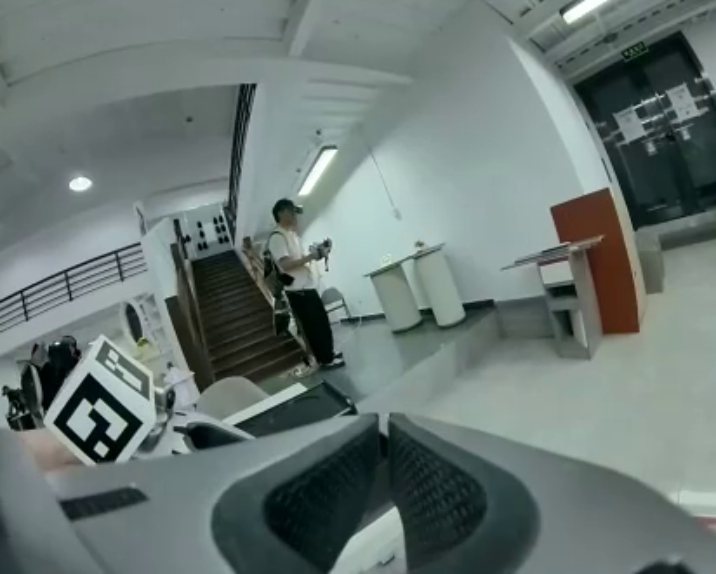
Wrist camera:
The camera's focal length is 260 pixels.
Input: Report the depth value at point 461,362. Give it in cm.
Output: Depth: 201.9 cm.
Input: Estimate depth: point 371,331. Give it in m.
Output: 3.575 m.
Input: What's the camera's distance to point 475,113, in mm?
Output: I'd say 1864 mm.
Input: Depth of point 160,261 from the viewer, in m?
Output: Close to 3.233 m.
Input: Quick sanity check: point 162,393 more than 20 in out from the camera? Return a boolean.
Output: False
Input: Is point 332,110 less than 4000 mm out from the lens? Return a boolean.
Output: True
